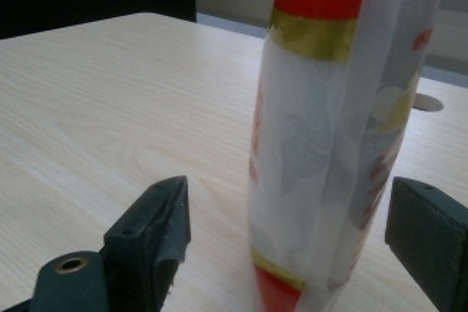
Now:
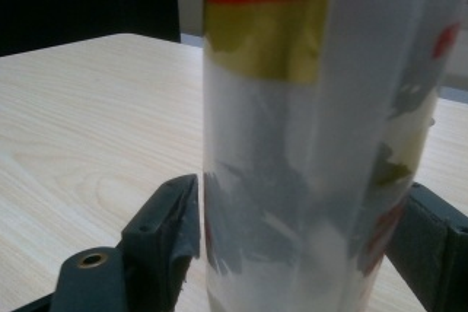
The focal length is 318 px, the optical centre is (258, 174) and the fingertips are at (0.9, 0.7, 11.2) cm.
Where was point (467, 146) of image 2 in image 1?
out of view
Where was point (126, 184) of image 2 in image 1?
[158, 153]
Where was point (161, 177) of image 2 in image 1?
[189, 148]
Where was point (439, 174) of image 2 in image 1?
[442, 154]
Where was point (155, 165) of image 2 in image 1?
[183, 137]
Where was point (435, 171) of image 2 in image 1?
[438, 151]
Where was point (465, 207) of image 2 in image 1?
[464, 184]
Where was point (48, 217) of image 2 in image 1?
[94, 179]
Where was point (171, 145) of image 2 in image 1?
[197, 120]
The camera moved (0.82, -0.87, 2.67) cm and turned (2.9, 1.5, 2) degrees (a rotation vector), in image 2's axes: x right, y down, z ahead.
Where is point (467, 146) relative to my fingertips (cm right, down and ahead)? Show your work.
In image 1: out of view, so can't triangulate
Depth by eye ≈ 30.0 cm
Right of the camera ≈ 19.9 cm
Down from the camera ≈ -2.7 cm
Offset = (right, down, depth) - fingertips = (19.9, -2.7, 30.0) - (0.9, 0.7, 11.2) = (19.0, -3.4, 18.8) cm
Between the fingers? no
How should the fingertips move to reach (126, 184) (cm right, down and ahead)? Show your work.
In image 1: (158, 153)
Lens distortion: small
With the camera's turn undone = (158, 153) rotated by (-2.9, -1.5, -2) degrees = (149, 173)
Disparity in x = 149 - 126 = 23 px
Pixels from centre = 149 - 258 = -109 px
Depth = (focal length × move right - pixels from centre × move ahead) / disparity = (318 × 0.82 - (-109) × 2.67) / 23 = (260.76 - (-291.03)) / 23 = 551.79 / 23 = 24.0 cm
Right of the camera = (x - centre x) × depth / focal length = (126 - 258) × 24.0 / 318 = -10.0 cm
Down from the camera = (y - centre y) × depth / focal length = (184 - 174) × 24.0 / 318 = 0.8 cm
Offset = (right, down, depth) - fingertips = (-10.0, 0.8, 24.0) - (0.9, 0.7, 11.2) = (-10.9, 0.1, 12.8) cm
Between the fingers? no
